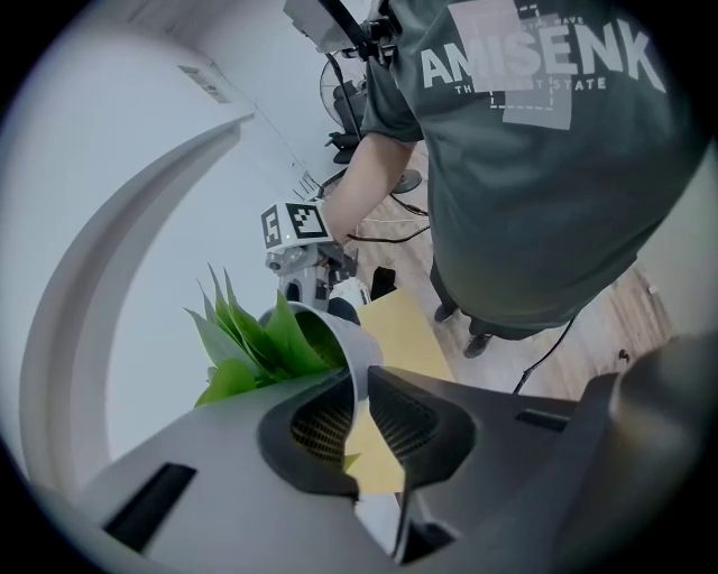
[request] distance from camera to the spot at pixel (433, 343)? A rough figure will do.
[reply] ~18 in
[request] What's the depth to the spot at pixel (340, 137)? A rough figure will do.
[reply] ~64 in
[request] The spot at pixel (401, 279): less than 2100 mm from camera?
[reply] yep
